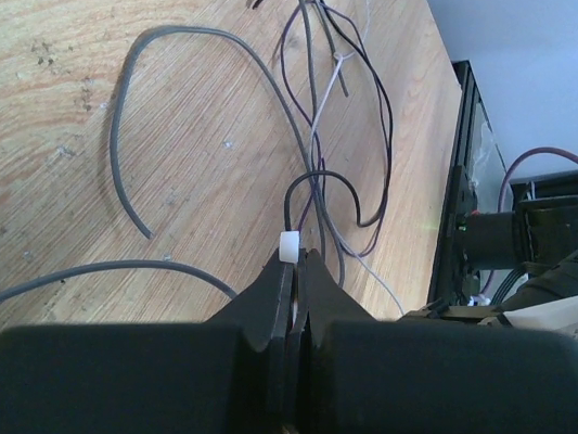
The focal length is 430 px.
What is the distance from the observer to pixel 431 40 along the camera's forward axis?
505 mm

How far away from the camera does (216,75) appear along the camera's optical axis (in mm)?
219

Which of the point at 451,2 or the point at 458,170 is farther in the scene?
the point at 451,2

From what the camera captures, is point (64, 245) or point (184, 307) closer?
point (64, 245)

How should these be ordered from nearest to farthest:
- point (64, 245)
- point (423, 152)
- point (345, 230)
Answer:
point (64, 245)
point (345, 230)
point (423, 152)

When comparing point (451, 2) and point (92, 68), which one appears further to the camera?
point (451, 2)

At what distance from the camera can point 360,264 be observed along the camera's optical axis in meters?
0.315

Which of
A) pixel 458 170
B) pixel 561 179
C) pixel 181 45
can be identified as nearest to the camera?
pixel 181 45

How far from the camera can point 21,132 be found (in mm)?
144

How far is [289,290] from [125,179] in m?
0.103

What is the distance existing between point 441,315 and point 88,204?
0.181 m

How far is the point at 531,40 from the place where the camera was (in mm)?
584

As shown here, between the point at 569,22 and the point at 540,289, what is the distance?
0.518 m

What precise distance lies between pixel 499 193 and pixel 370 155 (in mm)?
435

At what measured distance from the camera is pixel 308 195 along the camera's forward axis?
0.893 feet

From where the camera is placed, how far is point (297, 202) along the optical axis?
26.2 cm

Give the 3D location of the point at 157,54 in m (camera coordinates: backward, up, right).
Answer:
(-0.192, 0.074, -0.060)

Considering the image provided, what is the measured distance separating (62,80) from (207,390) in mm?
160

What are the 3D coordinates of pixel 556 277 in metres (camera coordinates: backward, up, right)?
(-0.208, -0.030, 0.133)

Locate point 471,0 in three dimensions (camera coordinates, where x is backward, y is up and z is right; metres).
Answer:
(-0.569, 0.297, 0.250)

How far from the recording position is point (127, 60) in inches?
7.05

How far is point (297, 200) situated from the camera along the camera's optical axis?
0.262m

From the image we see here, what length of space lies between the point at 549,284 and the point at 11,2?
0.255 meters
